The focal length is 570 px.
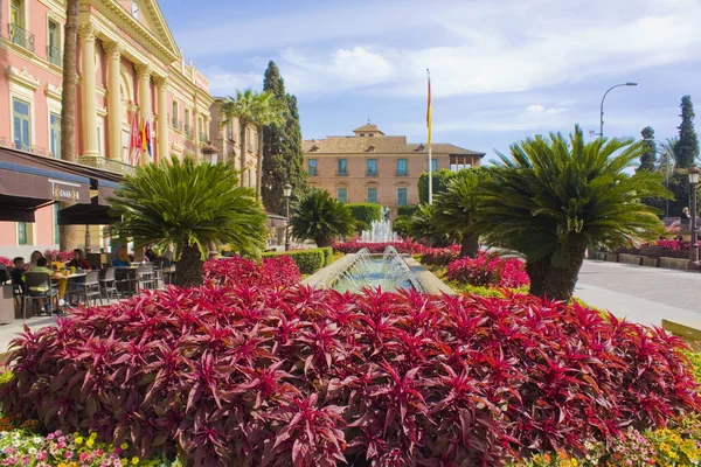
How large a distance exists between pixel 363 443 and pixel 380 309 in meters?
0.89

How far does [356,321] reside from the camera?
3316 mm

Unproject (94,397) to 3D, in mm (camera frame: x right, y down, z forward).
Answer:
(-1371, 878, 3055)

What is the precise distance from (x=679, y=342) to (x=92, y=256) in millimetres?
14818

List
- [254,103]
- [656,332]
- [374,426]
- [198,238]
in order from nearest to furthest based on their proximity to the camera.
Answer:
[374,426]
[656,332]
[198,238]
[254,103]

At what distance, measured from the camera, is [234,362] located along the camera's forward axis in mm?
2910

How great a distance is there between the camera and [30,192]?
773 centimetres

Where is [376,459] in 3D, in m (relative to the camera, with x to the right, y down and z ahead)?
(0.13, 1.09, 2.75)

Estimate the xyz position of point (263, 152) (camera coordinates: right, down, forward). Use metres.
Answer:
(-8.75, -8.16, 57.41)

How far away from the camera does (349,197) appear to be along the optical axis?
249ft

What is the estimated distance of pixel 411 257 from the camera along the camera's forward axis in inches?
855

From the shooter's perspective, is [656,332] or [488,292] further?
[488,292]

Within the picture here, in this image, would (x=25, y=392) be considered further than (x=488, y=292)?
No

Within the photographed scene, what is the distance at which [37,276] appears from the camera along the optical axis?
30.7 feet

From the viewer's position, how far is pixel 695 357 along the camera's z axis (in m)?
4.42

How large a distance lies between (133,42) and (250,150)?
29.6 m

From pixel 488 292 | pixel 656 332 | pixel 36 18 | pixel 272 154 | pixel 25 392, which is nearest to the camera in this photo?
pixel 25 392

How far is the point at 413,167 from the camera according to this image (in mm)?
74812

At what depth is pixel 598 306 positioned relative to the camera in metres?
11.5

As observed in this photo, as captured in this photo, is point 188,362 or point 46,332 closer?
point 188,362

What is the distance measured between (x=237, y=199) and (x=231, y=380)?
5.35 m

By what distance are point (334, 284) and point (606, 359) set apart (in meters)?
10.4

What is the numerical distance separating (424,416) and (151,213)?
5.86 meters
